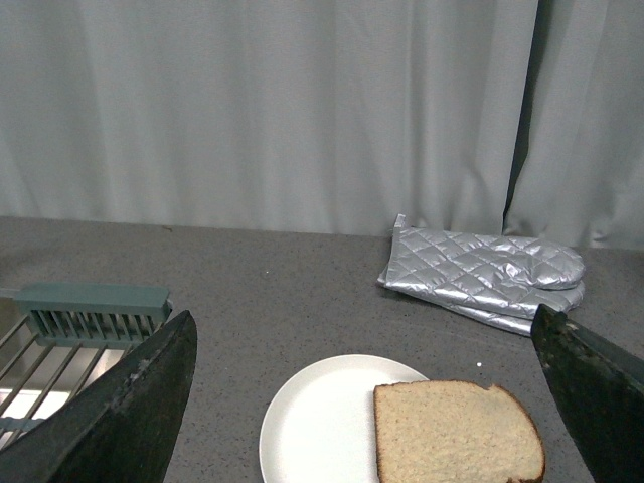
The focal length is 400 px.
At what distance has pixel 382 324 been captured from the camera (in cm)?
49.6

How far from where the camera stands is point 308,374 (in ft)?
1.357

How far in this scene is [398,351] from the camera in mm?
462

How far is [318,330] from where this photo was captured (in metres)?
0.484

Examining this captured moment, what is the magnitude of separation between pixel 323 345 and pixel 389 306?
11.1 centimetres

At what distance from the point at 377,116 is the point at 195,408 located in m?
0.433

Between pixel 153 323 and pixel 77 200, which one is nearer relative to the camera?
pixel 153 323

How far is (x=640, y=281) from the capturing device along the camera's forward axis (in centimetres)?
58.5

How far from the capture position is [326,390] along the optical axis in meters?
0.412

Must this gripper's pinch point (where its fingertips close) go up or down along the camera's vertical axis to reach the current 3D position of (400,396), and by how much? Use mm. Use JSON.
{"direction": "down", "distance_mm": 126}

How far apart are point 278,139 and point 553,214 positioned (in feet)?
1.459

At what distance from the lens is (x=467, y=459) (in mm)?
332

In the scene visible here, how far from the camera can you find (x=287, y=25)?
515mm

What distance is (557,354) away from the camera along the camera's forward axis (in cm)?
8.9

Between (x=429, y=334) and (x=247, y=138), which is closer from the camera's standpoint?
(x=429, y=334)

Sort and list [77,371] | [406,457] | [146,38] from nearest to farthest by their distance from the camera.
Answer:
[406,457] < [77,371] < [146,38]

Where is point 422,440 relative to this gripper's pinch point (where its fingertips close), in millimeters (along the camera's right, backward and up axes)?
(78, -249, -151)

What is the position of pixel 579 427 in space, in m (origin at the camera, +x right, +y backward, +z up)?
(0.054, -0.084, -0.038)

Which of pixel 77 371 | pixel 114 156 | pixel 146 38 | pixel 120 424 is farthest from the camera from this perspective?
pixel 114 156

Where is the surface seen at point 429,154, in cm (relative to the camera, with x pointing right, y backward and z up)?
(15.7, -58.7, 13.6)

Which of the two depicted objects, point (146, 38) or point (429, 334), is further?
point (146, 38)

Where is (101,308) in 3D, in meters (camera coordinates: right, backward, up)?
(-0.244, -0.442, -0.067)

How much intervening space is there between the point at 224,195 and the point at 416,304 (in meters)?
0.345

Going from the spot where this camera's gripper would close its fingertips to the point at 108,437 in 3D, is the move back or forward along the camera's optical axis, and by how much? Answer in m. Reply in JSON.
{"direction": "back", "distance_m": 0.037}

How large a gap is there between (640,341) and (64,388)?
0.665 m

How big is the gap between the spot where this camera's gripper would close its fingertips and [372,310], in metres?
0.422

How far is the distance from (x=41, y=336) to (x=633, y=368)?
1.855 feet
